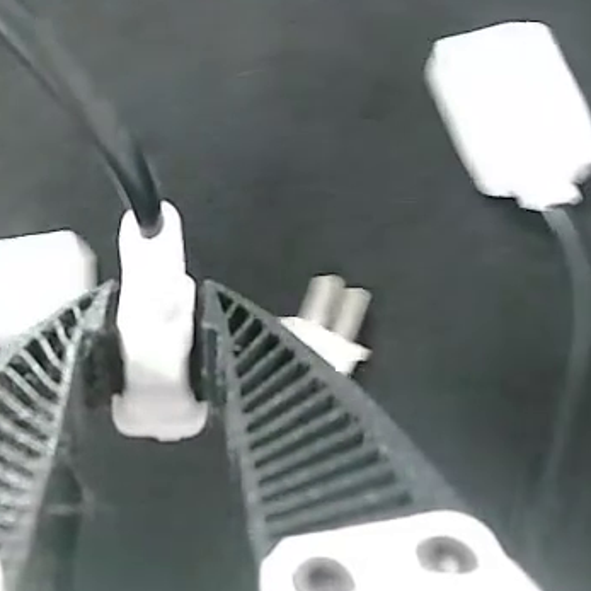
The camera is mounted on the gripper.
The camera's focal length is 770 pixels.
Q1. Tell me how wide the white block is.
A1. about 1.6 inches

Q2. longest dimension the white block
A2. about 2.4 inches

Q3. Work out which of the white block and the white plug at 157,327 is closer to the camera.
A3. the white plug

